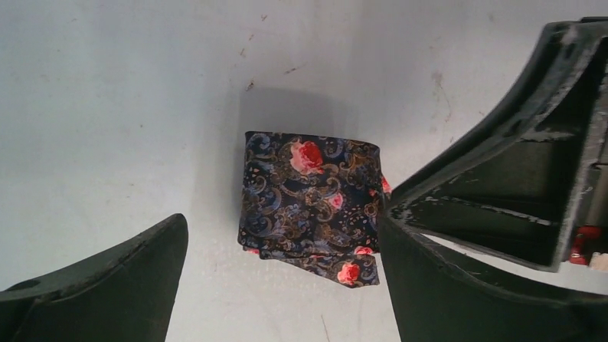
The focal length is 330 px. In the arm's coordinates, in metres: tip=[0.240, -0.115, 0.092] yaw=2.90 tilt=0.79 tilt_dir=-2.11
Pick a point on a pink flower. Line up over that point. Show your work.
Pink flower: at (306, 161)
Going straight down, the gripper lands at: (259, 205)
Offset right in the image: about 0.027 m
Offset up in the image: about 0.025 m
Image right, in the arm's axes = (cos(yaw), sin(yaw)) = (cos(2.90), sin(2.90)) = (-0.971, 0.239)
Image up, in the arm's axes = (-sin(yaw), cos(yaw)) = (-0.239, -0.971)
Move = offset right * image right + offset up * image up = 0.027 * (-0.971, 0.239) + 0.025 * (-0.239, -0.971) = (-0.032, -0.018) m
New position = tip + move = (0.240, -0.115) + (-0.032, -0.018) = (0.208, -0.133) m
Distance to move = sqrt((-0.032)^2 + (-0.018)^2) = 0.037 m
Already lined up (within 0.02 m)? 0.037 >= 0.02, so no
